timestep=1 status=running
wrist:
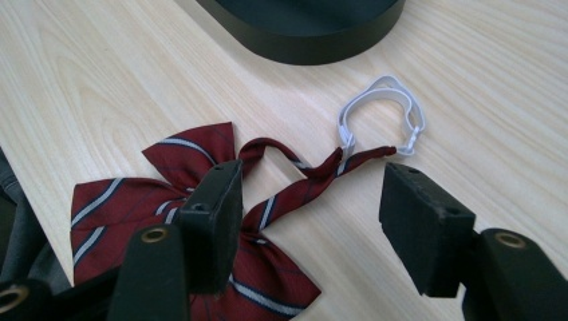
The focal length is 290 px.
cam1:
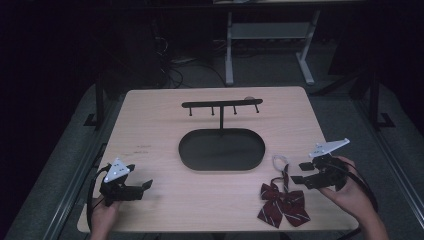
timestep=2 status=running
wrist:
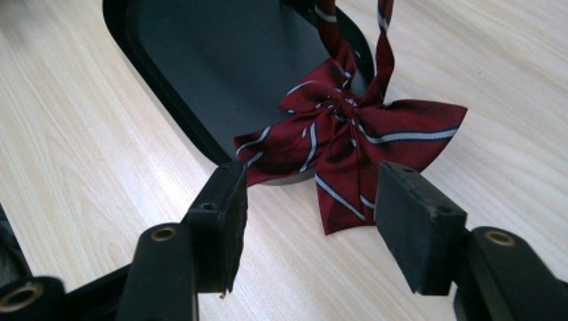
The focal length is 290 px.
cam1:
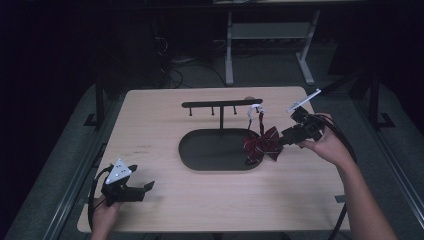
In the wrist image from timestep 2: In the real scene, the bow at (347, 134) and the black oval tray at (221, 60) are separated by 14.7 cm, point to point.
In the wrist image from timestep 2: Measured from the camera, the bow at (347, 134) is 19.3 cm away.
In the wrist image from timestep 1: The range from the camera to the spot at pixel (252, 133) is 19.9 cm.
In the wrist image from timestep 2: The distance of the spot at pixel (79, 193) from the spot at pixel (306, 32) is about 25.2 cm.
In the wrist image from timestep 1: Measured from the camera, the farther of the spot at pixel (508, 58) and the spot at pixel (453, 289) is the spot at pixel (508, 58).
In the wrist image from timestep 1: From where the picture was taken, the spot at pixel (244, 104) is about 20.8 cm away.
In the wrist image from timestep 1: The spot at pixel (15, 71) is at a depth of 23.7 cm.
